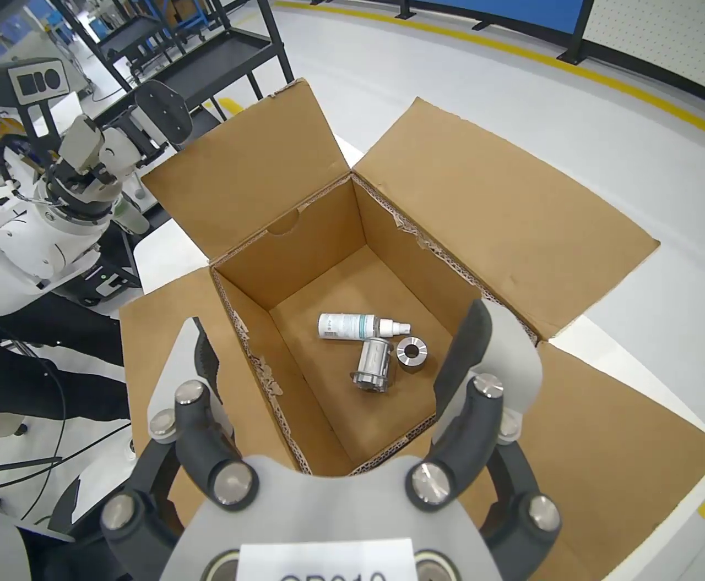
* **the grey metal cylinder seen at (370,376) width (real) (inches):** 1.6
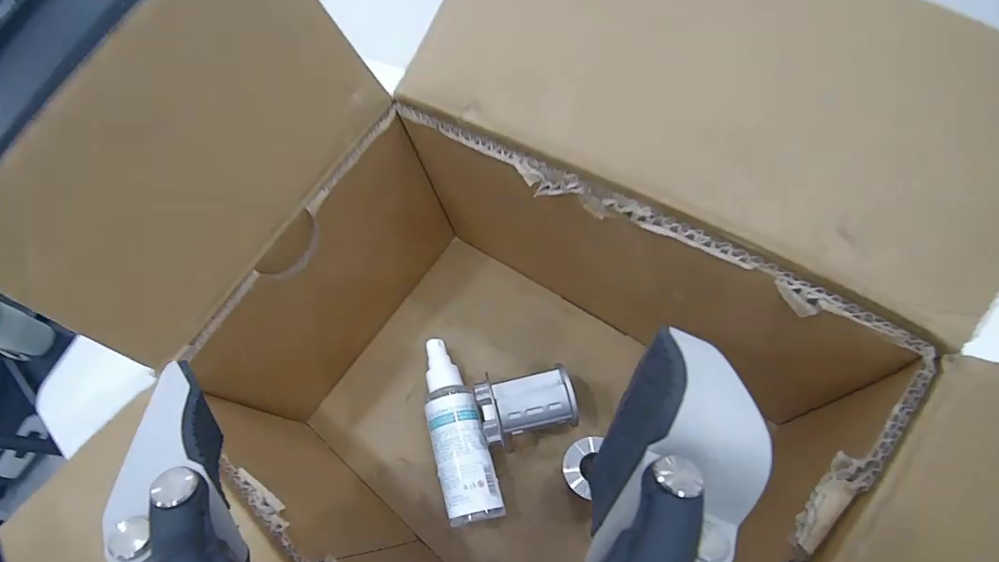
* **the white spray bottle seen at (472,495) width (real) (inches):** 1.4
